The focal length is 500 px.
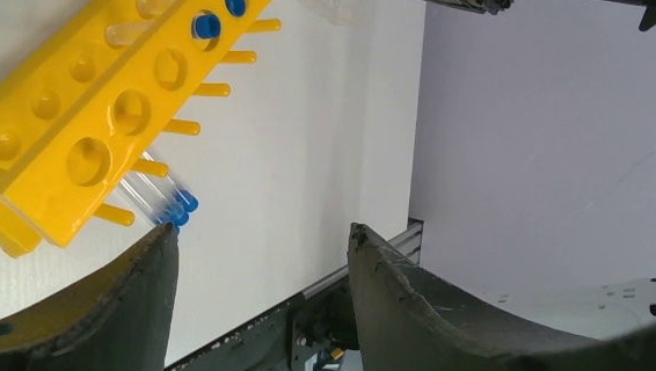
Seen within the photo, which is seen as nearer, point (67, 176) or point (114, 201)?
point (67, 176)

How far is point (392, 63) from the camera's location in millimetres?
688

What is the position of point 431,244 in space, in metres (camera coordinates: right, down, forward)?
(0.175, 0.101, 0.888)

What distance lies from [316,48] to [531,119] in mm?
407

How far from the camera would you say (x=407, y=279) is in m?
0.100

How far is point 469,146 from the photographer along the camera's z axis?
0.825 metres

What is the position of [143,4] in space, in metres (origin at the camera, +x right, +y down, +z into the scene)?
(-0.119, -0.116, 0.304)

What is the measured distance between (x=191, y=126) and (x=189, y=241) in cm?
14.9

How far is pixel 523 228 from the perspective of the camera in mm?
810

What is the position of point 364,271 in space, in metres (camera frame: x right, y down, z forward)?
(0.008, 0.021, 0.121)

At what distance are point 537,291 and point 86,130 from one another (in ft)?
2.532

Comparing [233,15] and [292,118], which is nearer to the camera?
[233,15]

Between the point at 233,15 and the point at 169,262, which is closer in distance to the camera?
the point at 169,262

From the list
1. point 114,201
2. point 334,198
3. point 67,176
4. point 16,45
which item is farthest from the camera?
point 334,198

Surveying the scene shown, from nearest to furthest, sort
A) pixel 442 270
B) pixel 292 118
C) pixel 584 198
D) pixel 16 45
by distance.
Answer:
1. pixel 16 45
2. pixel 292 118
3. pixel 584 198
4. pixel 442 270

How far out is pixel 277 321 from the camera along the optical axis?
0.529 metres

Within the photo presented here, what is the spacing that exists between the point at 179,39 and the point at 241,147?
0.200m

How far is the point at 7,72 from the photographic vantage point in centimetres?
25.0

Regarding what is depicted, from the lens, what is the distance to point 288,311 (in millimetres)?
544

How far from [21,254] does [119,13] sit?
15.7cm

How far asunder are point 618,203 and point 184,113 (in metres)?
0.636

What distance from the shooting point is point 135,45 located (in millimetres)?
224

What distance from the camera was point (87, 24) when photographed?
0.900 feet
